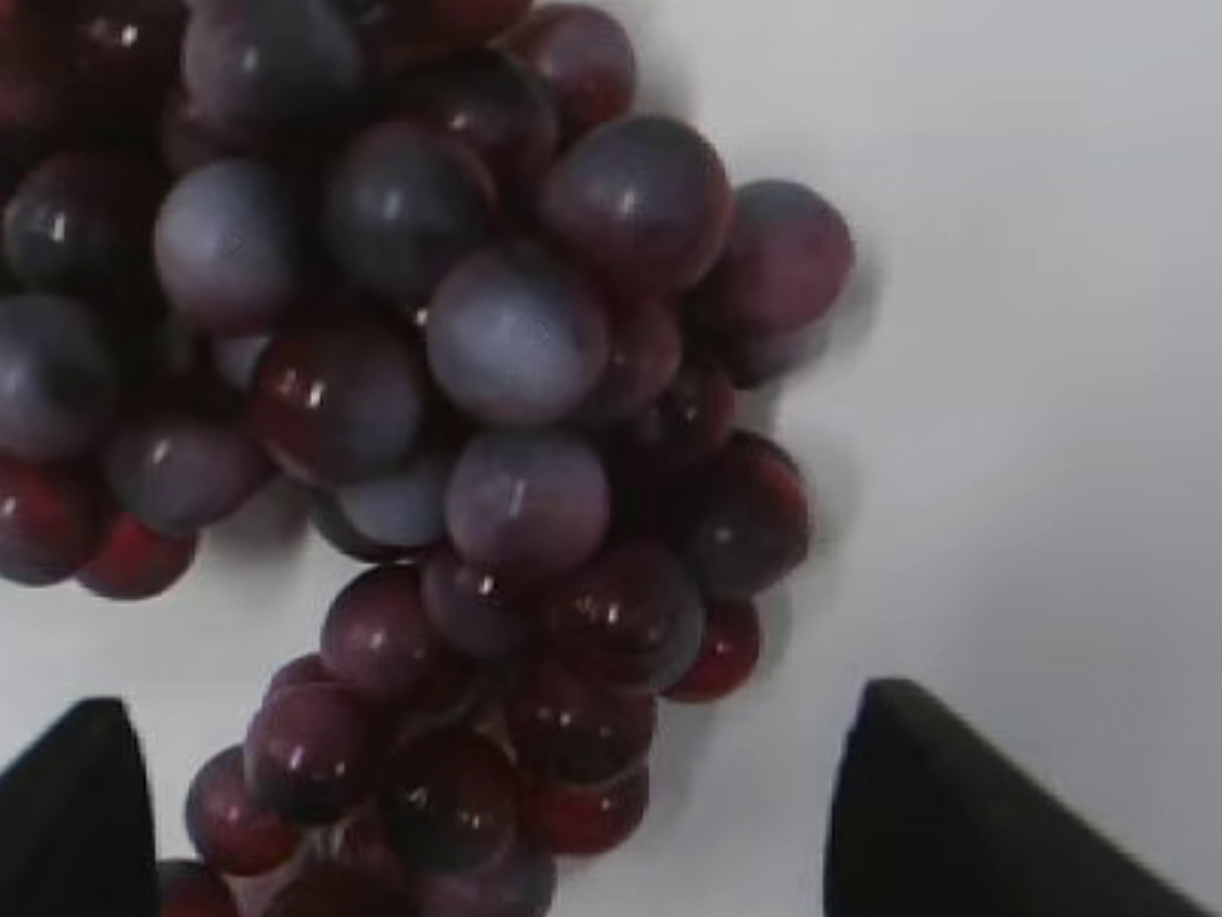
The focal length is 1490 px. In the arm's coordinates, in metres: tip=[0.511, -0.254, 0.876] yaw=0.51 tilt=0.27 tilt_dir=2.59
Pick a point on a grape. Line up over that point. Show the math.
Grape: at (348, 409)
Spot straight below the gripper: (546, 646)
Offset right in the picture ≈ -0.020 m
Offset up in the picture ≈ 0.028 m
Picture right, in the arm's axes = (cos(yaw), sin(yaw)) = (cos(0.51), sin(0.51)) = (0.873, 0.488)
Picture up, in the arm's axes = (-sin(yaw), cos(yaw)) = (-0.488, 0.873)
Move = offset right × picture right + offset up × picture up = -0.020 × (0.873, 0.488) + 0.028 × (-0.488, 0.873) = (-0.031, 0.015) m
New position = tip + move = (0.511, -0.254) + (-0.031, 0.015) = (0.480, -0.239) m
Length of the move = √((-0.031)² + 0.015²) = 0.034 m
Lined up to begin with (within 0.02 m)? 0.034 ≥ 0.02, so no
